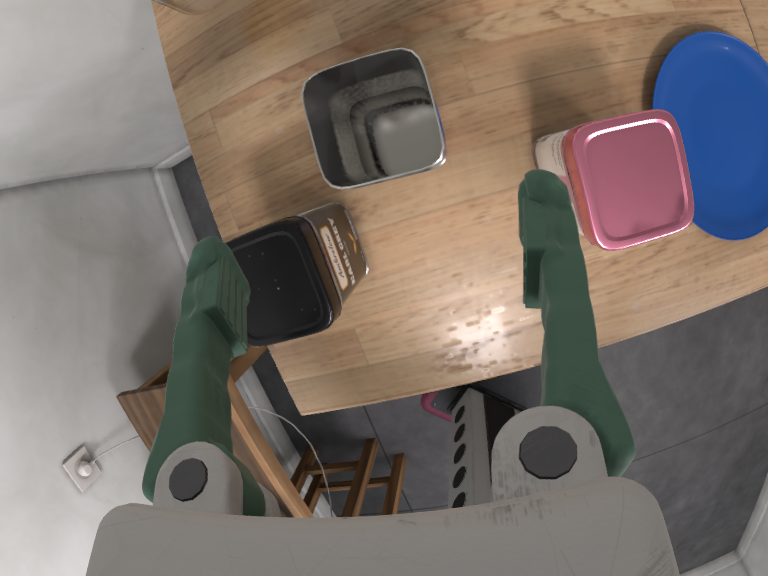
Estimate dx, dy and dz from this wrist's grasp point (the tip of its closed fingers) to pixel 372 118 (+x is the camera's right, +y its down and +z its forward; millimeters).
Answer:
(-6, -124, 173)

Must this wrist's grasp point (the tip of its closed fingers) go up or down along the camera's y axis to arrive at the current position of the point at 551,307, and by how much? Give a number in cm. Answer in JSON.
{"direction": "down", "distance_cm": 2.3}

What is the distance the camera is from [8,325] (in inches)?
23.11

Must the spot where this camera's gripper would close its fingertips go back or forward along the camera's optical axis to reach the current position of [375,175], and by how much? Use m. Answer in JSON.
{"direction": "forward", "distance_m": 0.188}

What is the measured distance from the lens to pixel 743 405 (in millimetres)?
1179

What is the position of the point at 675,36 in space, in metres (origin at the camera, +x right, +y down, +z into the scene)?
(0.268, -0.231, 0.234)

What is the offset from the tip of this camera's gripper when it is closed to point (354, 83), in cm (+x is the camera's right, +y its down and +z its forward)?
(-1.6, -12.4, 11.2)

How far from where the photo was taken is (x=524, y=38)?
10.50 inches

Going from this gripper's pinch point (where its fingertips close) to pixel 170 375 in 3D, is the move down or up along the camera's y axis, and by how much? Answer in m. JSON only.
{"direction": "down", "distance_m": 0.041}

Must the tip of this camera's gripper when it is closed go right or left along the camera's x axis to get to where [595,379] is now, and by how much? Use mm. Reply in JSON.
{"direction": "right", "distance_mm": 43}

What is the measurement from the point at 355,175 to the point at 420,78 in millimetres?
89

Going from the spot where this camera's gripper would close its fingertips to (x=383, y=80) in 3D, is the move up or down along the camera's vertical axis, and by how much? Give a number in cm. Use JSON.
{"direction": "up", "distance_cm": 13.2}

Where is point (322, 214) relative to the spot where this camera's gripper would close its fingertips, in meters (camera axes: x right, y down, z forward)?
(-0.041, -0.035, 0.147)

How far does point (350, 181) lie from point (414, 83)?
0.105 meters

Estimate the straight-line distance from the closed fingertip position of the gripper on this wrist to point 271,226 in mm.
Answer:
119

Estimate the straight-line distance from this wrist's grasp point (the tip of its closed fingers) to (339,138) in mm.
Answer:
165

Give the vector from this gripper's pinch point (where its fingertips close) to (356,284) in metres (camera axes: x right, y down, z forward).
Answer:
(-0.018, 0.016, 0.177)

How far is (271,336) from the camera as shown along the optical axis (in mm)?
257

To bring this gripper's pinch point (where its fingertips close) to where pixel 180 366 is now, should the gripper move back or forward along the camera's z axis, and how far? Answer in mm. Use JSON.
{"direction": "back", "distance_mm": 44}

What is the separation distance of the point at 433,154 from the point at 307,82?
136mm
